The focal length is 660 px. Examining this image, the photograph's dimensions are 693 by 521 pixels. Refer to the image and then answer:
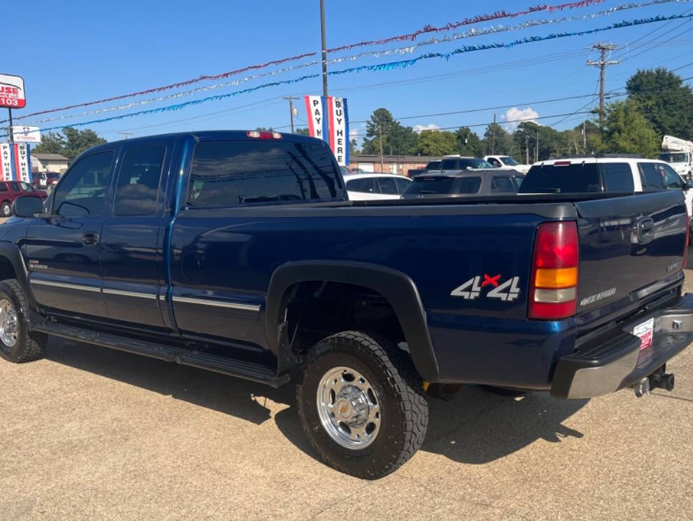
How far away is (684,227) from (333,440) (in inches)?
102

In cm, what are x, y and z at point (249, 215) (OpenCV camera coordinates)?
(-58, -27, 396)

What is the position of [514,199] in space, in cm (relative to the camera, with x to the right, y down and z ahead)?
(120, -43, 476)

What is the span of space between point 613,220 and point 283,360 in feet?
6.41

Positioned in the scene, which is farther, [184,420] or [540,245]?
[184,420]

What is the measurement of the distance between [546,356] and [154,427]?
274 cm

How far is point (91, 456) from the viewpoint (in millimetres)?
4015

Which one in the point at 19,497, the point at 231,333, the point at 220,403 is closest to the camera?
the point at 19,497

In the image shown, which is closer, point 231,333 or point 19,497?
point 19,497

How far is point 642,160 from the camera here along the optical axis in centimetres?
1035

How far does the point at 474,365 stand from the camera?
10.3 ft

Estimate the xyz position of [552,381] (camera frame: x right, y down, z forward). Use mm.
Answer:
(928, 546, 2983)

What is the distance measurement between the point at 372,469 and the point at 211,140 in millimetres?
2507

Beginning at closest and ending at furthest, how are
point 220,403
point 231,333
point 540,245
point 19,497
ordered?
1. point 540,245
2. point 19,497
3. point 231,333
4. point 220,403

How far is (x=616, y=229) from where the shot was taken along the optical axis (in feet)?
10.8

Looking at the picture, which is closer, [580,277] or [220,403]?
[580,277]

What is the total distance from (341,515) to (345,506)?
0.08 m

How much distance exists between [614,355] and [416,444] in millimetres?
1099

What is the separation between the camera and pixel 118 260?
4.72m

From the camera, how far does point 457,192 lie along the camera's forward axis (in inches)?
518

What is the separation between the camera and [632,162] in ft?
33.0

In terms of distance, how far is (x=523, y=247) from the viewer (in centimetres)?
290

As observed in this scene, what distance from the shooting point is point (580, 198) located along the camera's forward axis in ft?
13.2
